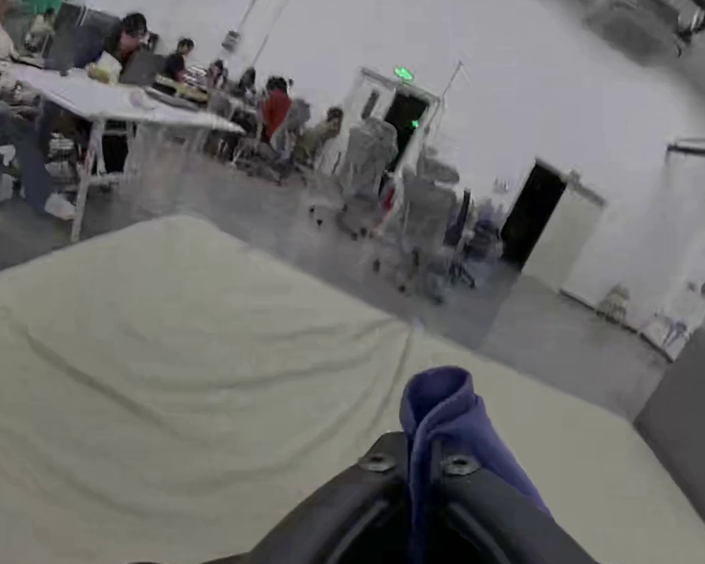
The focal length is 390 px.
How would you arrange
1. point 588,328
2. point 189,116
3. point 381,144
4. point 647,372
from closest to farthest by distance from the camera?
point 189,116, point 381,144, point 647,372, point 588,328

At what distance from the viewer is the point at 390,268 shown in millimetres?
3657

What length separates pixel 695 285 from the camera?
18.772ft

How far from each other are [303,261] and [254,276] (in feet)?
5.805

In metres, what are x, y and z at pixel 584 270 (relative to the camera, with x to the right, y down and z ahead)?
(4.531, -0.192, 6.761)

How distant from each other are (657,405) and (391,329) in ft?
3.734

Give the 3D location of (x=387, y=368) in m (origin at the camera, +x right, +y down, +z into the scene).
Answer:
(0.089, 0.231, 1.034)

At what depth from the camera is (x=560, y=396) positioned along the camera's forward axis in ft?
4.336

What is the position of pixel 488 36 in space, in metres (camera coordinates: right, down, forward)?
(2.251, -4.385, 5.767)

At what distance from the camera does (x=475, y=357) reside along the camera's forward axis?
1.336 meters

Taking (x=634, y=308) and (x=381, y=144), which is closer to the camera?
(x=381, y=144)

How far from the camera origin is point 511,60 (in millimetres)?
5829

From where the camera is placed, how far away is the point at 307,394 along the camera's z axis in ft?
2.645

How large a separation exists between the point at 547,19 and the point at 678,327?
5.923 m

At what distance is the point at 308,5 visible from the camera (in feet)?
19.910

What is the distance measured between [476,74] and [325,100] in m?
2.731

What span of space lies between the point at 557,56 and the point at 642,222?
3707 mm

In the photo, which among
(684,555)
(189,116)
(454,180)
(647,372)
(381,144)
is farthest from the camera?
(647,372)

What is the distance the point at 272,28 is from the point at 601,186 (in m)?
6.928

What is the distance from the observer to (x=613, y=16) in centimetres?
266.8

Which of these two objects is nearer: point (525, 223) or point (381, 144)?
point (381, 144)

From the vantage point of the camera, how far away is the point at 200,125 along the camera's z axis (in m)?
1.681

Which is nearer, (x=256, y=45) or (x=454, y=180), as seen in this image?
(x=454, y=180)
